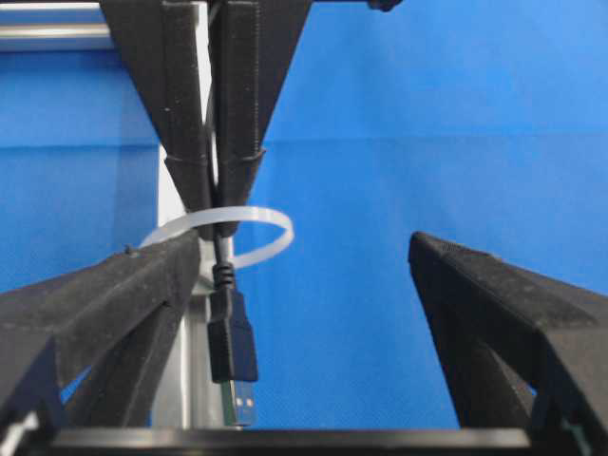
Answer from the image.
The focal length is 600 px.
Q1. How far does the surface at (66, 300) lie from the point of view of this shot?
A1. 92 millimetres, roughly.

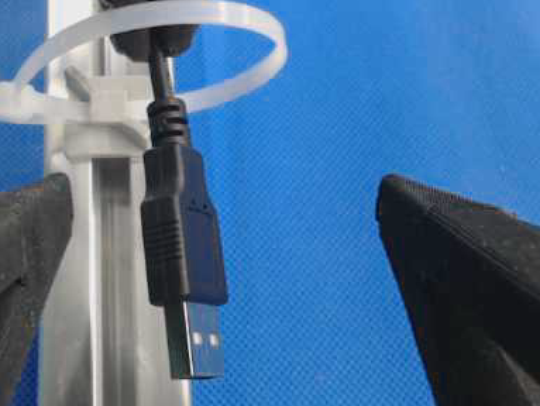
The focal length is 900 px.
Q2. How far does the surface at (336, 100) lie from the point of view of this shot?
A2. 235 millimetres, roughly.

